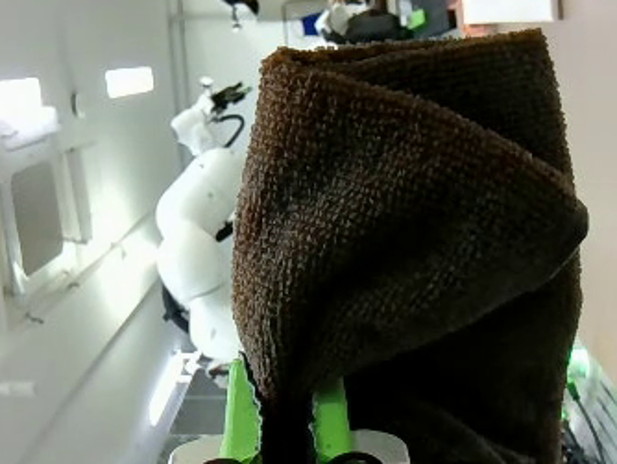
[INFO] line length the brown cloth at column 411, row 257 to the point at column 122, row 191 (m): 4.44
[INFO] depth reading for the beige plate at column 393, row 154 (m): Not visible
